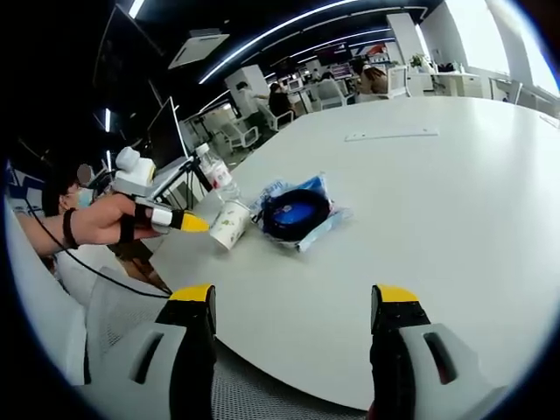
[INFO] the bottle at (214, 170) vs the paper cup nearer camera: The paper cup.
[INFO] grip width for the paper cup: 5 centimeters.
